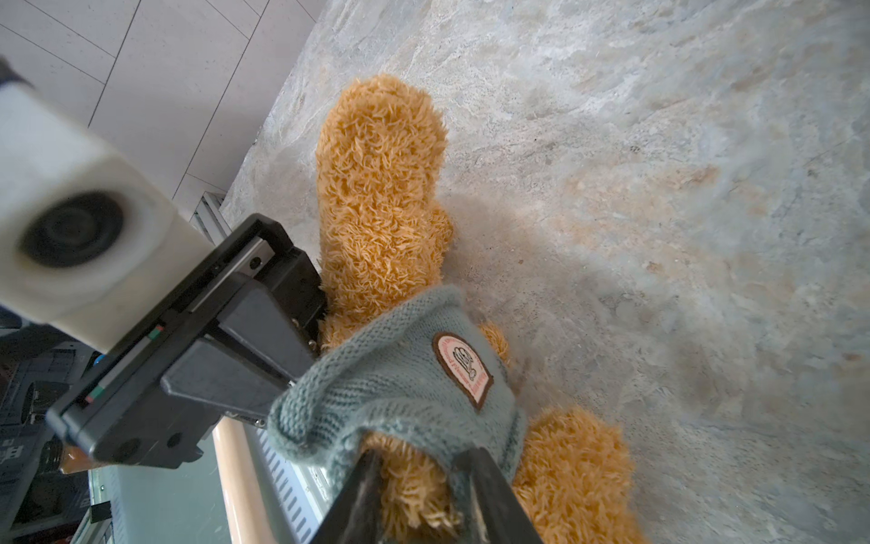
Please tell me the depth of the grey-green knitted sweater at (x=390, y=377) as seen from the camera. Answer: Approximately 4.4 in
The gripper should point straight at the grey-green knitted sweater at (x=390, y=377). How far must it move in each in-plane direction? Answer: 0.4 in left, 0.5 in up
